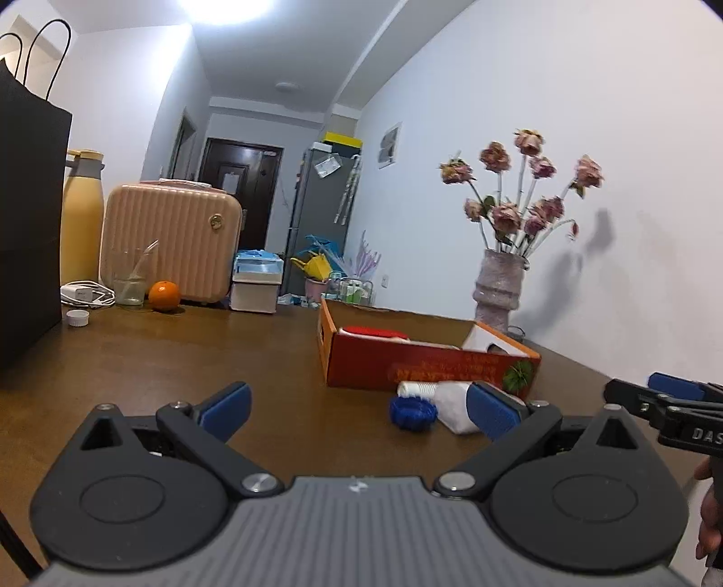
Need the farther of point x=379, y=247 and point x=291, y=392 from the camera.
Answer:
Point x=379, y=247.
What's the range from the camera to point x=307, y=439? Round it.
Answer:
About 1 ft.
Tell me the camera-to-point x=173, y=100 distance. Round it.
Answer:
About 8 ft.
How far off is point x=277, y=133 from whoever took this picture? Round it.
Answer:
About 15 ft.
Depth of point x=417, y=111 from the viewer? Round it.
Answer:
About 7 ft.
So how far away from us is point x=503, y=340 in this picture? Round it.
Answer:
About 2 ft.
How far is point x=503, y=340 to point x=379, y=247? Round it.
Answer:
About 6 ft.
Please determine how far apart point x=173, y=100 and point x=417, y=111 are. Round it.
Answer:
About 8 ft.
